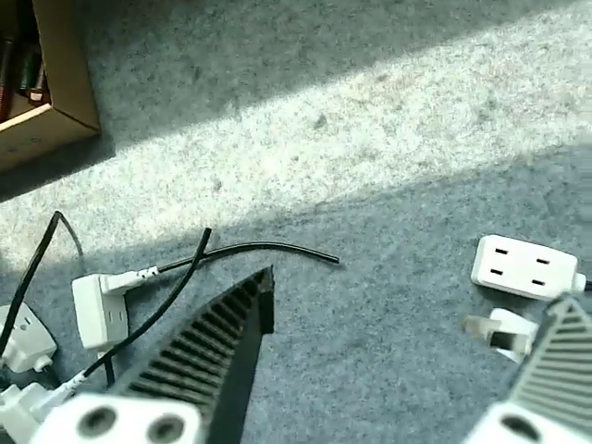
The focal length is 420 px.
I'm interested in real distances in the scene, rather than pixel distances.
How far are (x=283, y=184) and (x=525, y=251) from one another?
0.152 meters

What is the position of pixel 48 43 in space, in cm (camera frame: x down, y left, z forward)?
(-12.7, 17.6, 29.7)

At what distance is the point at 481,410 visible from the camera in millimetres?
241

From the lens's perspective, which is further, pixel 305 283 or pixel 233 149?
pixel 233 149

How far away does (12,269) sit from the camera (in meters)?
0.329

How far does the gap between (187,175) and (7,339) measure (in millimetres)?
159

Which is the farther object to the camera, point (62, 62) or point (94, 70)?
point (94, 70)

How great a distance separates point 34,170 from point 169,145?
119mm

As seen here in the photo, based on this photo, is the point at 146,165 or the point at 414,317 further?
the point at 146,165

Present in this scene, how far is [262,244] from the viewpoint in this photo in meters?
0.280

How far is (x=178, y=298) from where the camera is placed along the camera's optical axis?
0.963ft

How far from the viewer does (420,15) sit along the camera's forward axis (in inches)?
11.11

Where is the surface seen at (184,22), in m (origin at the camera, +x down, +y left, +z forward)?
(-0.155, 0.086, 0.324)

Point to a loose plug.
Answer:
[504, 331]

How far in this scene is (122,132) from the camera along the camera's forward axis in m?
0.323

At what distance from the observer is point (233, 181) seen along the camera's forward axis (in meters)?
0.296

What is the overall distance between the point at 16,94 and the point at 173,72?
0.454 feet

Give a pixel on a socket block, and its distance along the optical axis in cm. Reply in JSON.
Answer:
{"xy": [526, 266], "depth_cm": 23.0}

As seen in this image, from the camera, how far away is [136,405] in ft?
0.246
